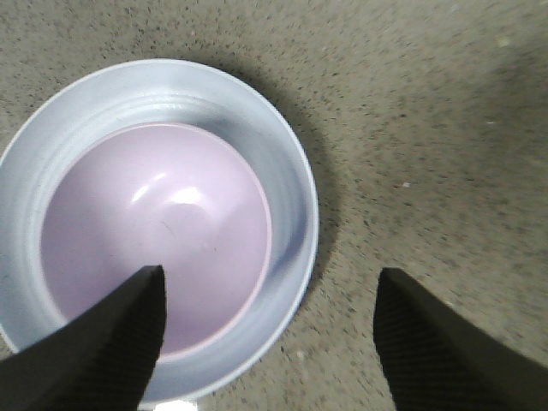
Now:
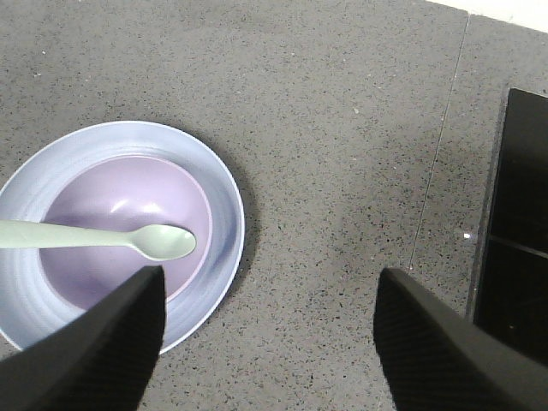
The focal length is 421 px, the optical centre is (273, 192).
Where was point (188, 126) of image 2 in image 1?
[245, 63]
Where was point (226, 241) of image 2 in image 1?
[292, 243]
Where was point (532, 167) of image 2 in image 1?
out of view
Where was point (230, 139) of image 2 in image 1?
[304, 86]
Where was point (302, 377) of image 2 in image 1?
out of view
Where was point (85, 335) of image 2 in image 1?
on the gripper
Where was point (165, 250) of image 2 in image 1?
[211, 249]
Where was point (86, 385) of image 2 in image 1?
on the gripper
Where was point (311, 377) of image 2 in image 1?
out of view
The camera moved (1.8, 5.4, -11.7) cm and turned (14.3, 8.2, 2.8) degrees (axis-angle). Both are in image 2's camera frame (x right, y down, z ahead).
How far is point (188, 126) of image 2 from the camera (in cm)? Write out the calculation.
In image 1: (245, 63)
Lens distortion: small
With the camera's turn undone = (245, 63) rotated by (-14.3, -8.2, -2.8) degrees = (182, 173)
Disparity in y = 173 - 126 = 47 px
Pixels from centre = 173 - 192 = -19 px
Depth = (focal length * move down - pixels from centre * move ahead) / disparity = (421 * 5.4 - (-19) * (-11.7)) / 47 = (2273.4 - 222.3) / 47 = 2051.1 / 47 = 43.6 cm
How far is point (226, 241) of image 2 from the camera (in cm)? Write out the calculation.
In image 1: (292, 243)
Lens distortion: small
With the camera's turn undone = (292, 243) rotated by (-14.3, -8.2, -2.8) degrees = (236, 356)
Disparity in y = 356 - 241 = 115 px
Pixels from centre = 356 - 192 = 164 px
Depth = (focal length * move down - pixels from centre * move ahead) / disparity = (421 * 5.4 - 164 * (-11.7)) / 115 = (2273.4 - (-1918.8)) / 115 = 4192.2 / 115 = 36.5 cm
